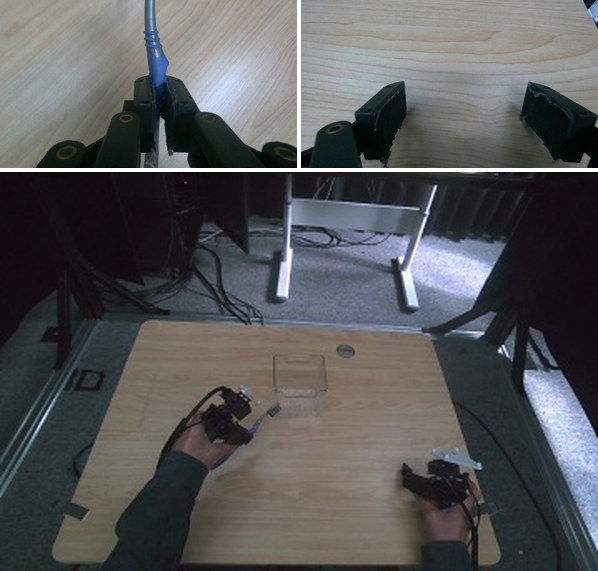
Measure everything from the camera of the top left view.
### how far away is the spot at pixel (262, 9) from the camera in this shot
I need it in centimetres. Digits only.
18.2

### quick q: the fork near (156, 65) farther from cam than the spot at pixel (213, 42)?
No

### Depth to the spot at pixel (6, 27), please. I need it in centimetres. Digits only.
15.6

### Which of the spot at pixel (145, 133) and the spot at pixel (84, 30) is the camera farther from?
spot at pixel (84, 30)

### Depth of the spot at pixel (220, 23) from the viewer (centimetres)? Digits only.
17.6

### distance from camera to the spot at pixel (18, 161) (centimetres)? Digits only.
14.5

